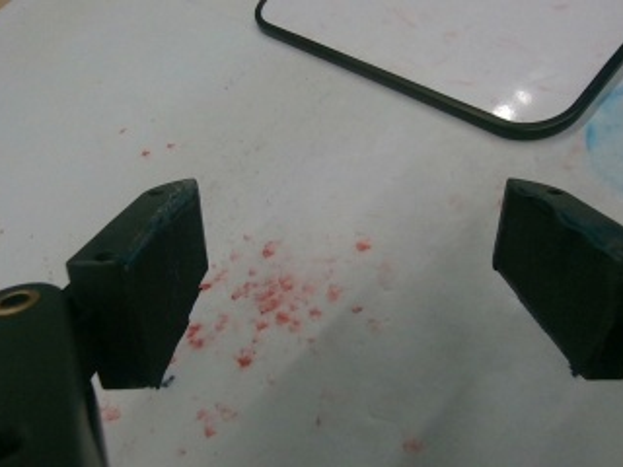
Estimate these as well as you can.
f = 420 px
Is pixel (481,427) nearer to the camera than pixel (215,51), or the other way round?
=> Looks like pixel (481,427).
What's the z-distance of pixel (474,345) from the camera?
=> Its depth is about 11.2 centimeters.
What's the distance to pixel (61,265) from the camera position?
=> The camera is 17.0 centimeters from pixel (61,265).
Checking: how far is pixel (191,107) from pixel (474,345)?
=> About 15.5 centimeters apart.
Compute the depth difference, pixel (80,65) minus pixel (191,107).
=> Around 4.7 centimeters, I think.
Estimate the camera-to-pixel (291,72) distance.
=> 18.6 centimeters.
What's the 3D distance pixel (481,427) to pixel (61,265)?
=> Somewhere around 16.0 centimeters.
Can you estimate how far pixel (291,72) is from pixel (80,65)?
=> It's about 13.5 centimeters.
